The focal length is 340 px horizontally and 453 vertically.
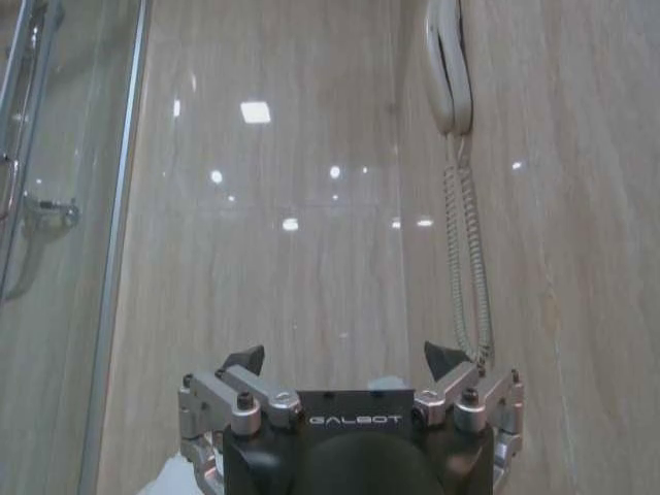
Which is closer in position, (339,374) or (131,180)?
(339,374)

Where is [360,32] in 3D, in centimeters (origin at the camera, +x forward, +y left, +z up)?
(91.2, -7.2, 44.6)

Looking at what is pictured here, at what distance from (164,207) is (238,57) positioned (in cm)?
36.4

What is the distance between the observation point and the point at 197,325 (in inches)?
30.32

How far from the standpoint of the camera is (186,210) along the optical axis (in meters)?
0.826

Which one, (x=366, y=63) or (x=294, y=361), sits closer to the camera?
(x=294, y=361)

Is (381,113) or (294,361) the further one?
(381,113)

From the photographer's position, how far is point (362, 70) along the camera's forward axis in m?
0.887

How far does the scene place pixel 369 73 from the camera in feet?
2.900

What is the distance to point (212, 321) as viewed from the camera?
0.770 meters

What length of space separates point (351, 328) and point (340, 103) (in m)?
0.431

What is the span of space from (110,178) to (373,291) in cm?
68.0

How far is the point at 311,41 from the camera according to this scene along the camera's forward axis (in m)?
0.914

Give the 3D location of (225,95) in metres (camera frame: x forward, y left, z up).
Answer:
(0.889, 0.288, 0.310)

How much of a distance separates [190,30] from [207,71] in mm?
125

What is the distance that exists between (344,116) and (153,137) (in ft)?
1.651

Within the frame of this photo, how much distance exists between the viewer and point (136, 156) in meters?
0.861

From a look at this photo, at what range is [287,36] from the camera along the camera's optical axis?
922mm

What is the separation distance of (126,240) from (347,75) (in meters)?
0.638

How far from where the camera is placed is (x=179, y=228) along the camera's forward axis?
2.683 feet

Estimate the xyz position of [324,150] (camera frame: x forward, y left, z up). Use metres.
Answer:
(0.840, 0.024, 0.189)
